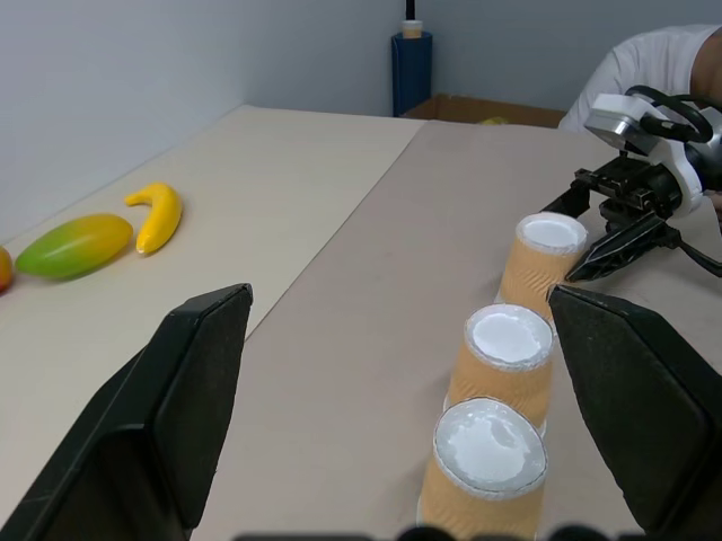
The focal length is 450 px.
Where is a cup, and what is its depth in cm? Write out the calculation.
Location: (485, 478)
Endpoints: (429, 461), (544, 482)
Apparent size = √((544 − 429)² + (482 − 461)²) = 117 px
Physical size ≈ 5.1 cm
Distance from the camera = focal length × physical size / apparent size = 450 × 5.1 / 117 = 19.6 cm
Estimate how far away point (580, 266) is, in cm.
32.3
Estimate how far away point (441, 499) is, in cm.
20.9
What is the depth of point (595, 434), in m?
0.085
